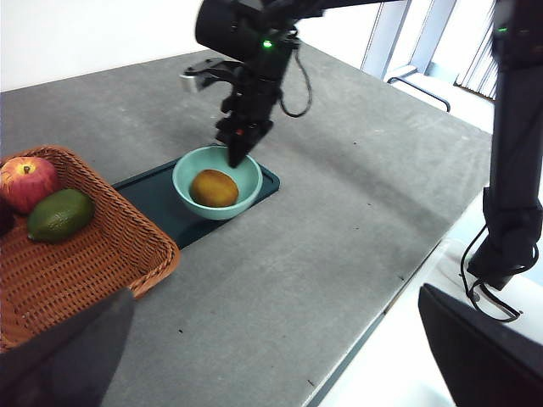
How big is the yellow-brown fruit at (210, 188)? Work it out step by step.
Actual size ≈ 7.0 cm
Edge pixels: (190, 188), (237, 188)
Size in pixels = 237 − 190 = 47 px
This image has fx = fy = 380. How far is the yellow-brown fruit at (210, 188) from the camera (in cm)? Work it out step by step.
Distance = focal length × actual size / size in pixels = 380 × 7.0 / 47 = 56.6 cm
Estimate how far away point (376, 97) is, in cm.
102.6
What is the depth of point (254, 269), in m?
0.530
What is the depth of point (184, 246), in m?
0.539
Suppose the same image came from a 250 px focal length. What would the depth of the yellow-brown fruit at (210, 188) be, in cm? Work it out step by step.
Distance = focal length × actual size / size in pixels = 250 × 7.0 / 47 = 37.2 cm
